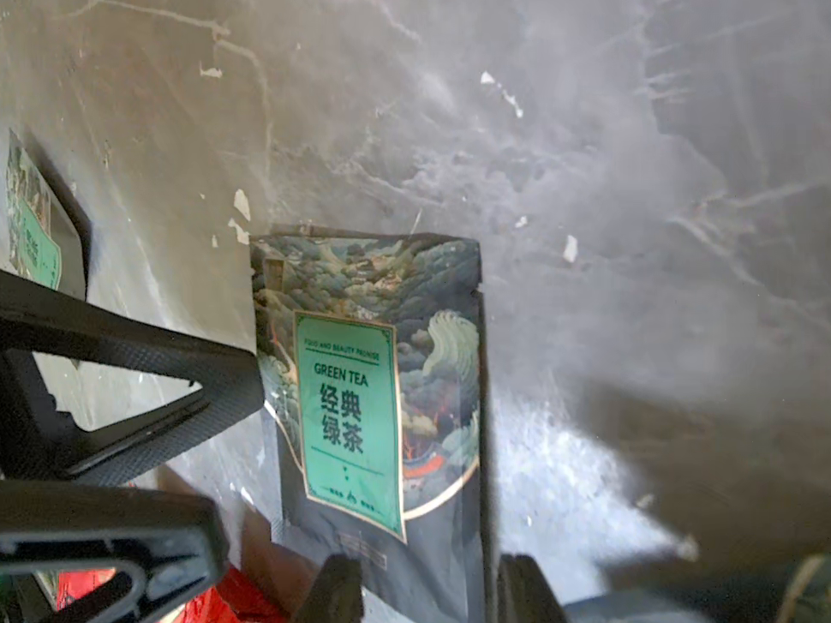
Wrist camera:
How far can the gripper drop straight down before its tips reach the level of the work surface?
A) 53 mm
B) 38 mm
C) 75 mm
B
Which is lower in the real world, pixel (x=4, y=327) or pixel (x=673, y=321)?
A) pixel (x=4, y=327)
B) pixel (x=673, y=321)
B
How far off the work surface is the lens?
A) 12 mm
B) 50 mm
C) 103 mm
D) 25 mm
C
